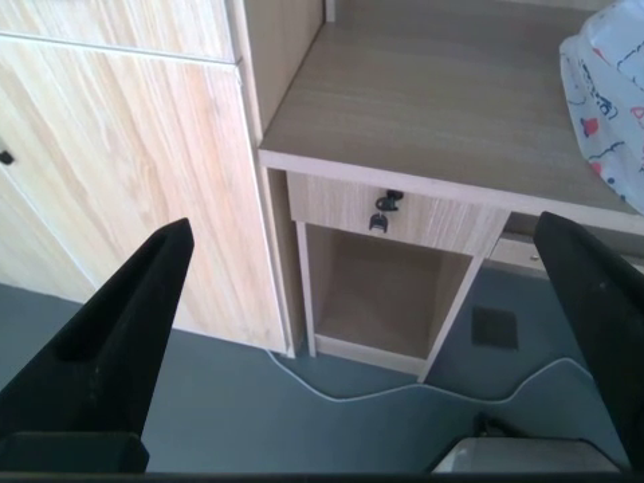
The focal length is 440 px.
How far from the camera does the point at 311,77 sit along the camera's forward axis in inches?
24.29

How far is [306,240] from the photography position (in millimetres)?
688

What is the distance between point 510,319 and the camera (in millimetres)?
1125

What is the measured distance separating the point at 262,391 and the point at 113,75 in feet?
2.514

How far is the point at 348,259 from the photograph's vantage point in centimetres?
109.6

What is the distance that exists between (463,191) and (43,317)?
3.725 ft

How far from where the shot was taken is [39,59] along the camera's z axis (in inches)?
19.35

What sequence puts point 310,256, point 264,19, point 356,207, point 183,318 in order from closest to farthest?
point 264,19
point 356,207
point 310,256
point 183,318

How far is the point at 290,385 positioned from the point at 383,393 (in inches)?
8.62

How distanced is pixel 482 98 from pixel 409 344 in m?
0.560

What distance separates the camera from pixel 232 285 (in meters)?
0.792

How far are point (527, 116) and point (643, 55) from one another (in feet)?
0.526

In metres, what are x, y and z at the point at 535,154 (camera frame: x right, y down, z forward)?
(0.258, -0.104, 0.525)

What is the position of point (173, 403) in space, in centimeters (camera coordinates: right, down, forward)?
(-34.4, 37.7, 100.2)

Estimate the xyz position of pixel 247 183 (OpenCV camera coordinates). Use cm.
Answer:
(-9.7, -7.6, 57.1)

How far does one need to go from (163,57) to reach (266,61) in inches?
4.36

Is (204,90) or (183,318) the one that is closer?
(204,90)

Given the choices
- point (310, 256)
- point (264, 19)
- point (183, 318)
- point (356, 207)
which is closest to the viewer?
point (264, 19)

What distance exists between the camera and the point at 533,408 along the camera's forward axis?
0.991m

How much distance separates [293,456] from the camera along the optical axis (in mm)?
932

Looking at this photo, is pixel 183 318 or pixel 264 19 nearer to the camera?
pixel 264 19

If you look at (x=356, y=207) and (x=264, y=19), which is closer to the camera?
(x=264, y=19)

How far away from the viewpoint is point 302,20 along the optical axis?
1.980 feet
